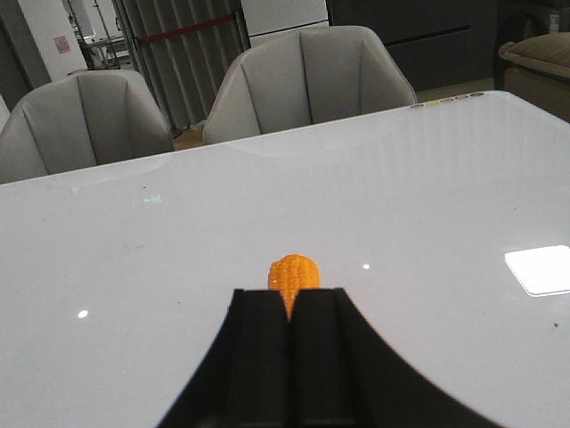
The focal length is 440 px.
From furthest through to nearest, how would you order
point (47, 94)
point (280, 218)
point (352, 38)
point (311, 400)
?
point (47, 94)
point (352, 38)
point (280, 218)
point (311, 400)

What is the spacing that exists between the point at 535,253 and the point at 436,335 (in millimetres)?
140

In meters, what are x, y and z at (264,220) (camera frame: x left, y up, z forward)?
(0.023, -0.022, 0.568)

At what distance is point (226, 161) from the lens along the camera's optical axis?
0.808m

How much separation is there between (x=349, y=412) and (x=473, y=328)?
301mm

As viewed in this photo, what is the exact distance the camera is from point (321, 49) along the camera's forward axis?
40.41 inches

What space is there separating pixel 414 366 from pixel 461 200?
25.6cm

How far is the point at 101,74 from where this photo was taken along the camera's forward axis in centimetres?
119.1

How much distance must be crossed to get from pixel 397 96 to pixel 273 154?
13.03 inches

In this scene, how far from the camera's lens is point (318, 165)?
2.300 ft

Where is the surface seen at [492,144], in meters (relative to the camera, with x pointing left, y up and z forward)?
(-0.304, 0.086, 0.640)

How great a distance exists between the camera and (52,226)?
69.3cm

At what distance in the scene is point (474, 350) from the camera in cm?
32.0

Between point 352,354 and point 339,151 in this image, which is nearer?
point 352,354

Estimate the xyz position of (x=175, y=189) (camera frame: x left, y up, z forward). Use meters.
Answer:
(0.178, 0.024, 0.731)

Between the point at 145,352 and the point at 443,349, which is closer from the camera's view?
the point at 443,349

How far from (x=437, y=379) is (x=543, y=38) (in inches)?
59.31

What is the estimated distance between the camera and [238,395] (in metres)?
0.078

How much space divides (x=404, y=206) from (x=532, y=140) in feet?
0.796

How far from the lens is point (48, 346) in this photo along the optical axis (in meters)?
0.423

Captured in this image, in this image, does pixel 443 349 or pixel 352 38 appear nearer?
pixel 443 349

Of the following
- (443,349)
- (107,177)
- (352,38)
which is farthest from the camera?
(352,38)

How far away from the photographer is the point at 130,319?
43.5 cm
